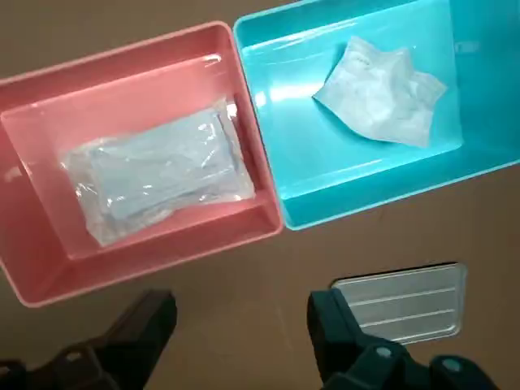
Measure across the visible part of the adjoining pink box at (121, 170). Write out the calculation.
True span ≈ 24.2 cm
Endpoints: (90, 56), (150, 272)
Apparent span = sqrt((150 - 90)^2 + (272 - 56)^2) = 224 px
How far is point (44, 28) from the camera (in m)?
0.386
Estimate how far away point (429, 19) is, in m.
0.432
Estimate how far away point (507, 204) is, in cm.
52.0
